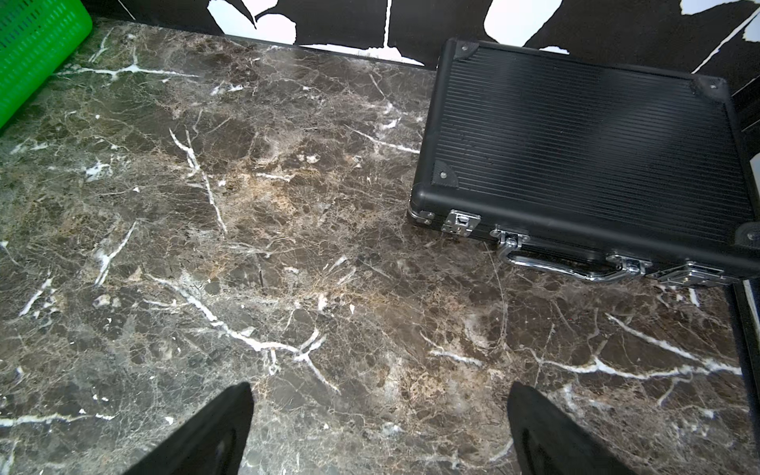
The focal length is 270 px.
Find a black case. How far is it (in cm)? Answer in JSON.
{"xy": [575, 144], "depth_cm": 25.5}
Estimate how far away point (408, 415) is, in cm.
23.4
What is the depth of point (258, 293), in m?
0.268
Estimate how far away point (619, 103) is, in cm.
27.1
